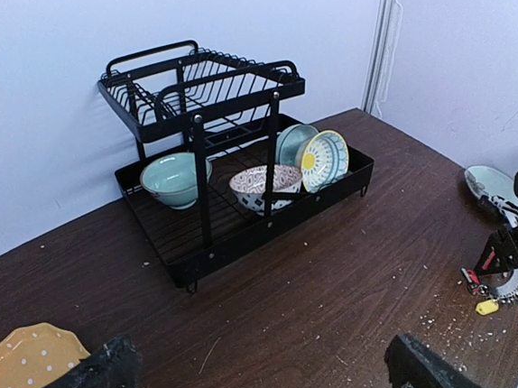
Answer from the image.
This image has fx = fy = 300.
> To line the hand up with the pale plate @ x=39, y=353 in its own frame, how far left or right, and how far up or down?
left 299 mm, then down 223 mm
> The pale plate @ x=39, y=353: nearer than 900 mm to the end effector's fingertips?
yes
